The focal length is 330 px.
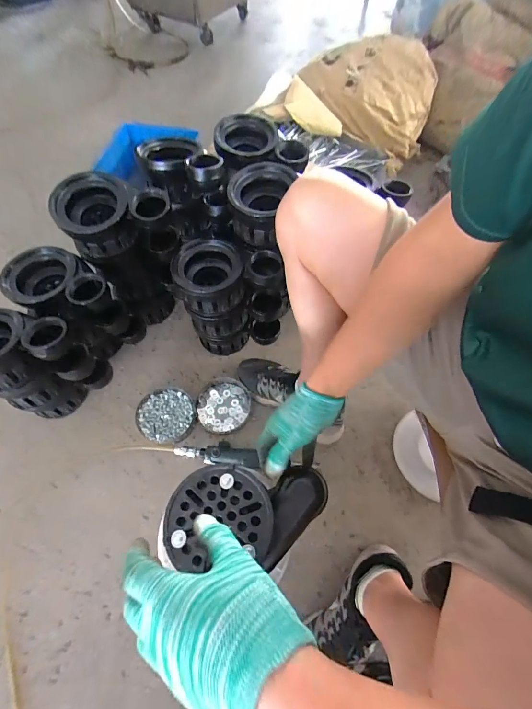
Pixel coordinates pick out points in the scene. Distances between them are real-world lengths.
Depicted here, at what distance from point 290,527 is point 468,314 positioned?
0.353m

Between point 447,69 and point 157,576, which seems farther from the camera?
point 447,69

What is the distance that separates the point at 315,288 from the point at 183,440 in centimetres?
46.8

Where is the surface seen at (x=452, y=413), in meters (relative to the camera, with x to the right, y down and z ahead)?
(0.246, 0.077, 0.437)

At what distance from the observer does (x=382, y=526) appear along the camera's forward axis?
684 millimetres

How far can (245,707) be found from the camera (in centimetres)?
17.7

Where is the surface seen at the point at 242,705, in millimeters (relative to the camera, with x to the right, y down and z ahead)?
(-12, 188, 178)

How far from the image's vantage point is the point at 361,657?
53.5 cm

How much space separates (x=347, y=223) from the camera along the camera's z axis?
18.71 inches

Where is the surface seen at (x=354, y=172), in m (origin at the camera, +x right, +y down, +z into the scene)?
(0.216, -0.445, 0.812)

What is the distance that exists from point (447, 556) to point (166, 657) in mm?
303

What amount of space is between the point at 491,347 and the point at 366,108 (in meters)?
1.206

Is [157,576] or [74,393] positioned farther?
[74,393]

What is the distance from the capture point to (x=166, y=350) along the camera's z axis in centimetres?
88.2

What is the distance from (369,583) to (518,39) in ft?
5.361

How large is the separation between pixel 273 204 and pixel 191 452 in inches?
22.26

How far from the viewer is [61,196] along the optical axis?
632 mm

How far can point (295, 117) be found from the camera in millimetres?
1173

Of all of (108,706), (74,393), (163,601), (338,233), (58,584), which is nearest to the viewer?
(163,601)

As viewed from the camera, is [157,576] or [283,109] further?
[283,109]

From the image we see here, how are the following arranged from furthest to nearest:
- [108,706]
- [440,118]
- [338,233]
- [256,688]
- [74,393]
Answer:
1. [440,118]
2. [74,393]
3. [108,706]
4. [338,233]
5. [256,688]

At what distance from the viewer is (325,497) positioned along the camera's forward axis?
49.0 cm

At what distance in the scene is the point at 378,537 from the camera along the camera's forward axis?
678 mm
